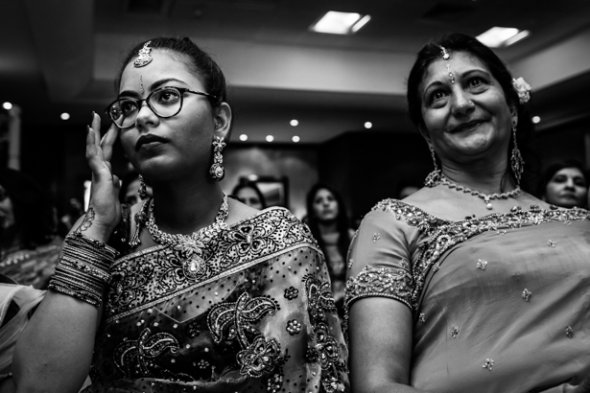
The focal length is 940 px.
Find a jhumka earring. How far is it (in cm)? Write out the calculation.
Position in the image: (516, 158)
Endpoints: (513, 124), (519, 185)
Apparent span = √((519 − 513)² + (185 − 124)²) = 61 px
Real span ≈ 9.8 cm
Distance = focal length × real span / apparent span = 940 × 9.8 / 61 = 151.0 cm
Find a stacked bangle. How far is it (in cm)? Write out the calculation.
Position in the image: (83, 268)
Endpoints: (78, 298), (89, 238)
Apparent span = √((89 − 78)² + (298 − 238)²) = 61 px
Real span ≈ 7.6 cm
Distance = focal length × real span / apparent span = 940 × 7.6 / 61 = 117.1 cm
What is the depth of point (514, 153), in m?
1.492
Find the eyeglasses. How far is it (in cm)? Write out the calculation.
Position in the image: (154, 104)
Endpoints: (108, 115), (216, 96)
Apparent span = √((216 − 108)² + (115 − 96)²) = 110 px
Real span ≈ 14.2 cm
Distance = focal length × real span / apparent span = 940 × 14.2 / 110 = 121.3 cm
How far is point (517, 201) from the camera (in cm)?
143.8
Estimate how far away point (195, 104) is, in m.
1.237
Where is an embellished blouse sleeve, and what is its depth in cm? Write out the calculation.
Position in the image: (382, 259)
Endpoints: (376, 295), (389, 211)
Apparent span = √((389 − 376)² + (295 − 211)²) = 85 px
Real span ≈ 12.0 cm
Distance = focal length × real span / apparent span = 940 × 12.0 / 85 = 132.7 cm
